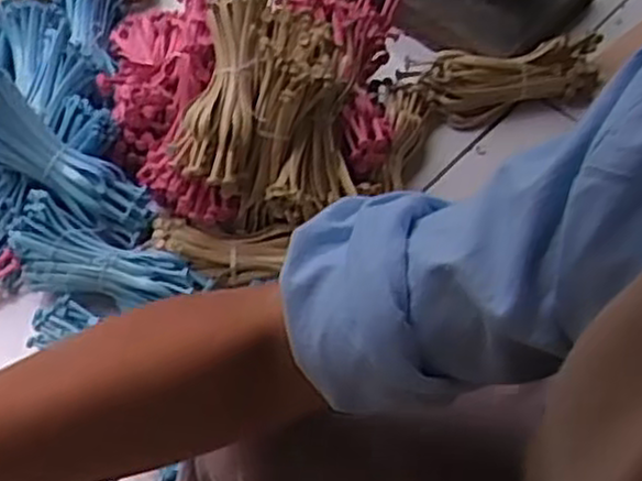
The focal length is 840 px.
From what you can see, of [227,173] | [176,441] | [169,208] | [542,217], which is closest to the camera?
[542,217]

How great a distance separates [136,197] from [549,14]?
545mm

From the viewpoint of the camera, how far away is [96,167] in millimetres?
853

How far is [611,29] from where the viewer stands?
1022 mm

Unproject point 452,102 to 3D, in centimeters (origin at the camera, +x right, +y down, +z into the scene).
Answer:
(14.9, -15.6, 95.6)

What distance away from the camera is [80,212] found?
83.2 cm

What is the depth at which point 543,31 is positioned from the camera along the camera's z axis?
3.402 ft

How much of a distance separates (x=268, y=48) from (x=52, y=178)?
0.253 metres

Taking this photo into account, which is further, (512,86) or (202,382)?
(512,86)

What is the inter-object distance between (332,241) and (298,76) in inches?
19.58

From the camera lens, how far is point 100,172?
85.2cm

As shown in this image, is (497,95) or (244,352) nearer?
(244,352)

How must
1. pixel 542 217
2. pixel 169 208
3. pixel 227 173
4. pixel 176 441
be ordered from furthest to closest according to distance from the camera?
pixel 169 208 > pixel 227 173 > pixel 176 441 > pixel 542 217

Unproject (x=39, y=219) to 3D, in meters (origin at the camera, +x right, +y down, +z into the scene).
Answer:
(-0.281, -0.021, 0.825)

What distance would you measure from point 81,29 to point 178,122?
0.236 metres

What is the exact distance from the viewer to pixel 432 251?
0.288m

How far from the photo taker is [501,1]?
102.0 centimetres

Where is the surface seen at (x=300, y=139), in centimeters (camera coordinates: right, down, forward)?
(-2.0, -9.8, 81.5)

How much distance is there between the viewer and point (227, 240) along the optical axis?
0.857 m

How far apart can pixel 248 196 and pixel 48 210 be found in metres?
0.197

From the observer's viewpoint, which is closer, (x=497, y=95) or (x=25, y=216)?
(x=25, y=216)

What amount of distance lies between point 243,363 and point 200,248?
530mm

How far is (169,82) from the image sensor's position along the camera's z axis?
2.907ft
